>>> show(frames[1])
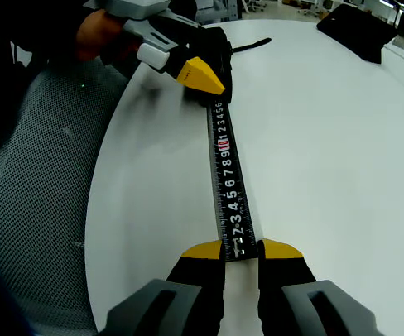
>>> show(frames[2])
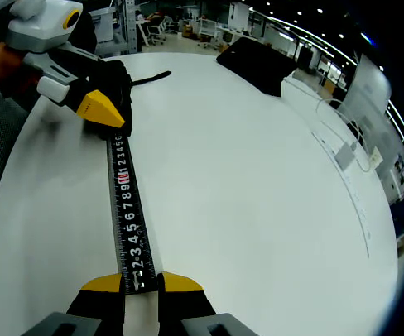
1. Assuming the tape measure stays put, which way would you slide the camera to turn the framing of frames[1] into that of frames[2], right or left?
right
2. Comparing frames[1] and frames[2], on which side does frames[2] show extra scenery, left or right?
right
